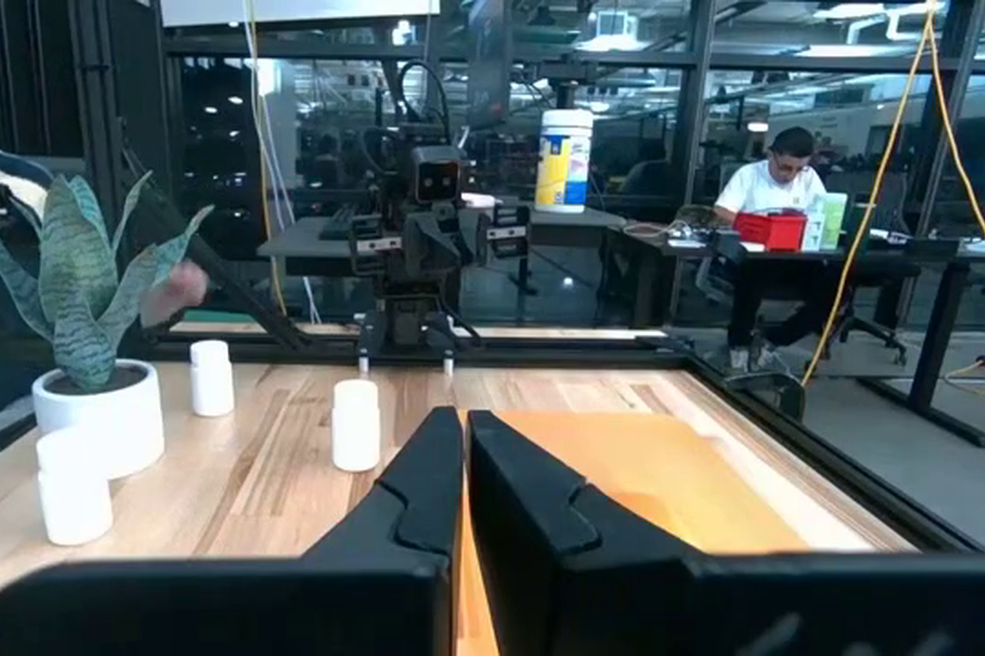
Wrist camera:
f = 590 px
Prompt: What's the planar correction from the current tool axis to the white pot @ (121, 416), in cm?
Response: left 24.9 cm; down 17.9 cm

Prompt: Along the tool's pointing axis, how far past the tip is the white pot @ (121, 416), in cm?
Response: 32.7 cm

